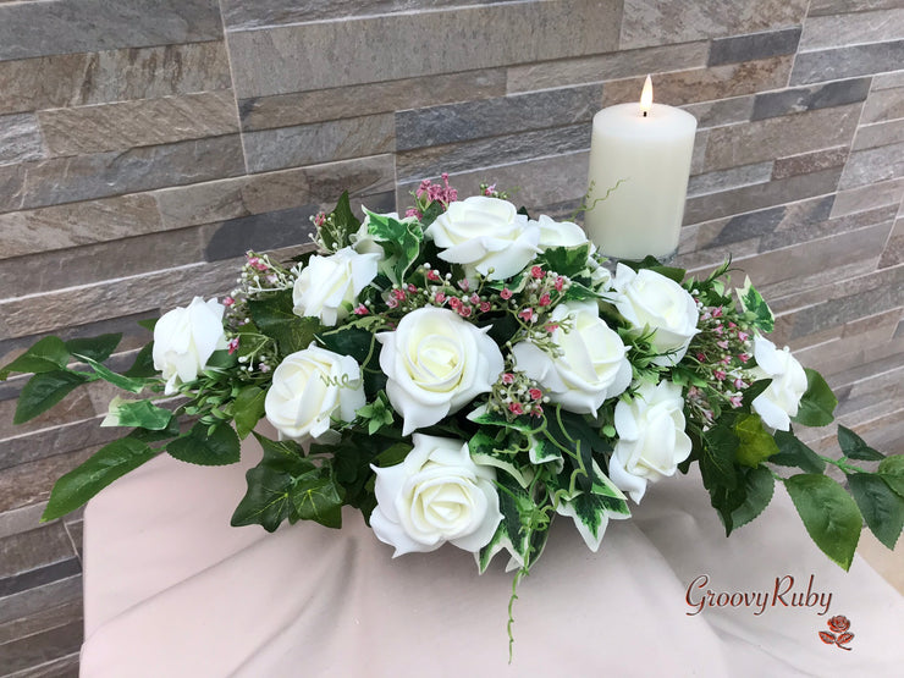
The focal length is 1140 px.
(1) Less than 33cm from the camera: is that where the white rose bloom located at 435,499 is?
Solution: No.
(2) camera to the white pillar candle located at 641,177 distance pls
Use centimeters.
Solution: 80.3cm.
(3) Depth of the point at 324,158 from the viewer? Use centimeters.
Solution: 96.7cm.
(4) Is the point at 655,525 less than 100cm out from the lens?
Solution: Yes.
